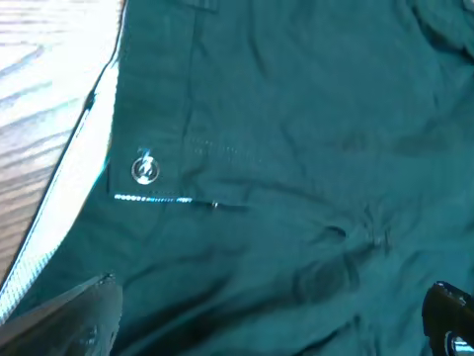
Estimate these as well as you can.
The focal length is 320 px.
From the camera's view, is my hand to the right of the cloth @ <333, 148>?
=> no
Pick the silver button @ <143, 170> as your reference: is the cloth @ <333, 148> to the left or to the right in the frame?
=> right
